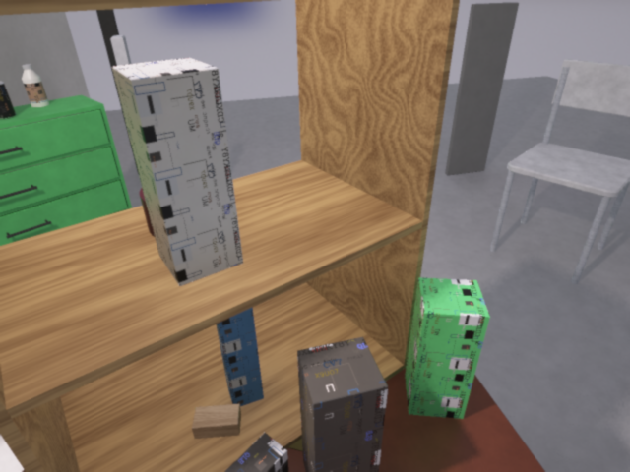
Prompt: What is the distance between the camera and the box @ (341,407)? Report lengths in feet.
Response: 1.3 feet

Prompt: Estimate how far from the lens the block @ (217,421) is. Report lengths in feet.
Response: 1.8 feet

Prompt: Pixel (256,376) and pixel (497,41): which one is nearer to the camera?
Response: pixel (256,376)

